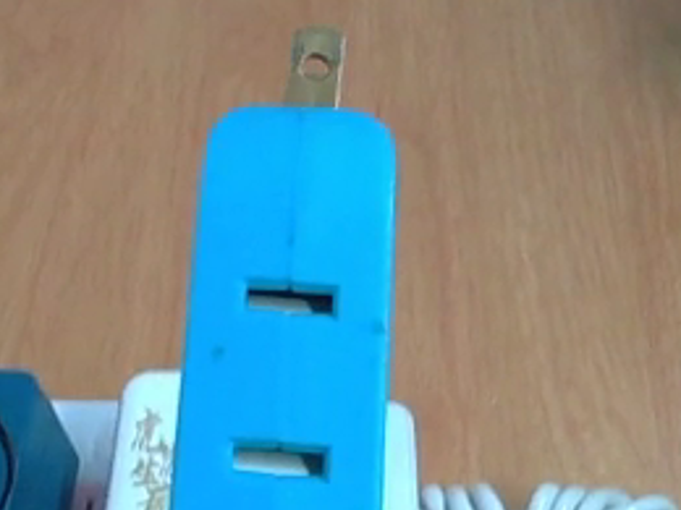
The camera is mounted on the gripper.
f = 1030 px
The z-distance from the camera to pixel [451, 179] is 46.4 centimeters.
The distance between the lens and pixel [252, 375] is 8.0 centimeters.
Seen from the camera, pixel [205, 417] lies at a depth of 7.9 centimeters.
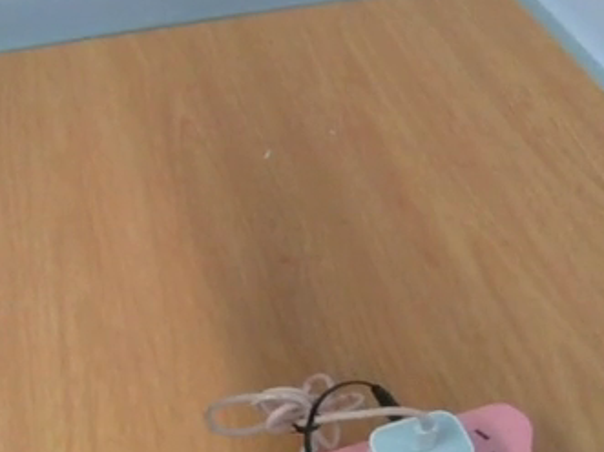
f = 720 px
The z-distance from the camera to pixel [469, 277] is 50.6 centimeters.
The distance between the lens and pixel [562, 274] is 51.4 centimeters.
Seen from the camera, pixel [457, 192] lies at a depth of 56.3 centimeters.
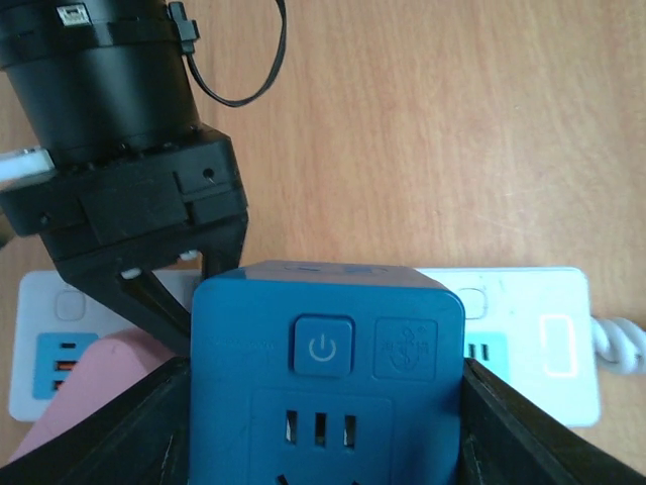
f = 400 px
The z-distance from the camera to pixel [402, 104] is 24.7 centimeters.
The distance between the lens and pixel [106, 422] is 6.3 centimeters.
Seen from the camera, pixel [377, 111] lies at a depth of 24.7 centimeters.
